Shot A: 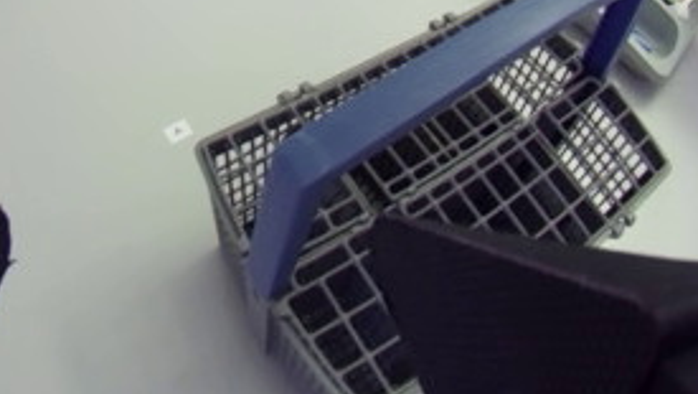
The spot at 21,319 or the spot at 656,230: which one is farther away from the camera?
the spot at 656,230
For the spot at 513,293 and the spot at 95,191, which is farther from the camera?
the spot at 95,191
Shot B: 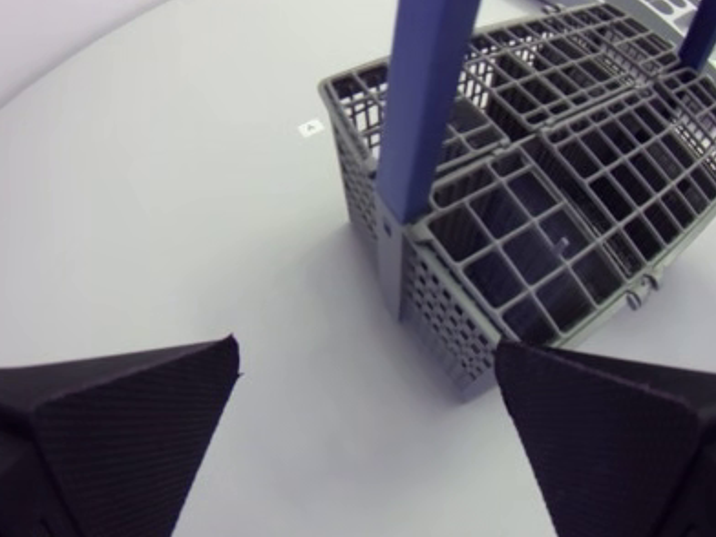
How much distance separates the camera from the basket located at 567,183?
145 mm
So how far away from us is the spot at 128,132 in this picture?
336 mm
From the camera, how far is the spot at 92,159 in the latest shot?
326 mm
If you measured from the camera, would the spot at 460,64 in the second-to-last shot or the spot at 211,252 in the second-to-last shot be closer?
the spot at 460,64 in the second-to-last shot
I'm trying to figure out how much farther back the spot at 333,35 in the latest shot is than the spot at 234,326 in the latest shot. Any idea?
120 mm
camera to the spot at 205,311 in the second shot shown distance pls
257 mm
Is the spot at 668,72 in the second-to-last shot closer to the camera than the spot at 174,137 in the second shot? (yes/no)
no
